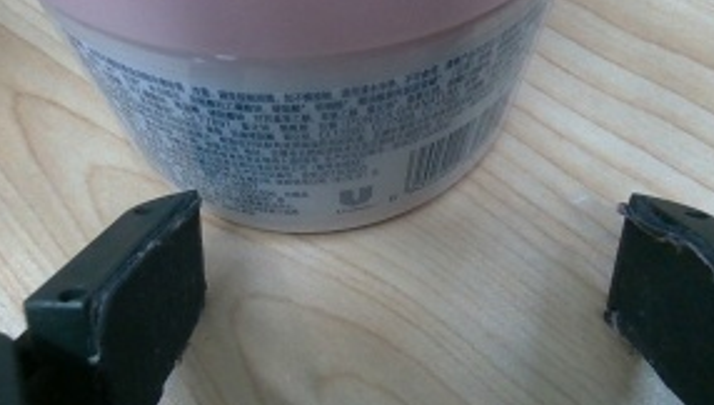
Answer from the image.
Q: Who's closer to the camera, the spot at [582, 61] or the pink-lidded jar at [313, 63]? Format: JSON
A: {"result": "pink-lidded jar at [313, 63]"}
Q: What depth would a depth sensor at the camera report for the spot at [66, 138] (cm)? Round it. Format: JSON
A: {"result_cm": 12}
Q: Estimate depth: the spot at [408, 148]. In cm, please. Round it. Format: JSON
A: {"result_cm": 9}
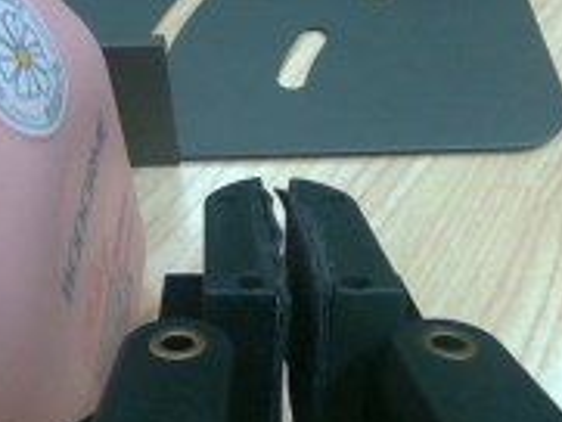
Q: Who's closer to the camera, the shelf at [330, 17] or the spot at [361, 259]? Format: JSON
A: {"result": "spot at [361, 259]"}
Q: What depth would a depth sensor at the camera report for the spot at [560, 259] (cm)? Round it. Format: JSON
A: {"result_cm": 16}
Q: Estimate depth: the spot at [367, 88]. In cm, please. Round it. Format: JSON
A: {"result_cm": 18}
